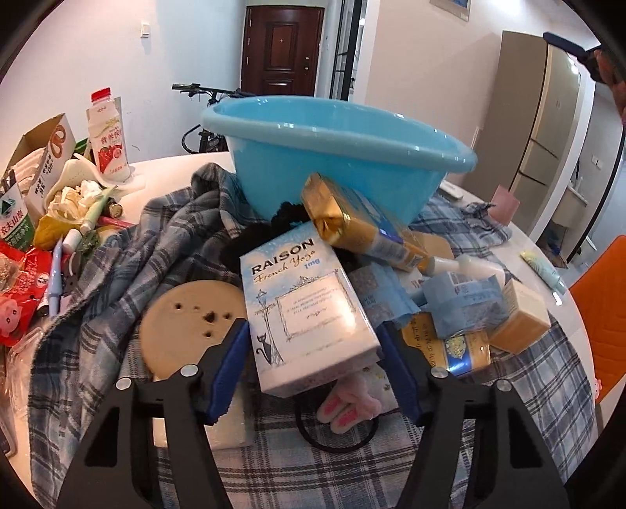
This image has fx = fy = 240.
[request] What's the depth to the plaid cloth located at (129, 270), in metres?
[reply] 0.154
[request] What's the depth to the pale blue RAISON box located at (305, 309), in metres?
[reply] 0.109
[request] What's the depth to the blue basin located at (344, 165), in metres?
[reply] 0.146
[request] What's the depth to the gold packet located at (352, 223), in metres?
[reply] 0.120
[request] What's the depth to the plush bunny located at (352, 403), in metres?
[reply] 0.114
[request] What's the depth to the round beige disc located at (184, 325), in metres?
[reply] 0.125
